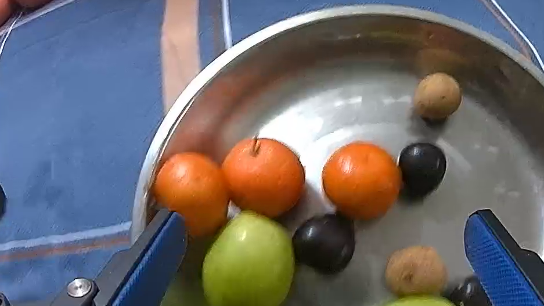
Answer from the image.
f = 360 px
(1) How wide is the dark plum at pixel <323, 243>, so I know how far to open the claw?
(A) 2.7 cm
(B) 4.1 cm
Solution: A
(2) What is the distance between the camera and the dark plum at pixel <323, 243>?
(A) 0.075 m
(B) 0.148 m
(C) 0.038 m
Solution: B
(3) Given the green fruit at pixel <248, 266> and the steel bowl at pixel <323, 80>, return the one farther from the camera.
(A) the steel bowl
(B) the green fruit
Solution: A
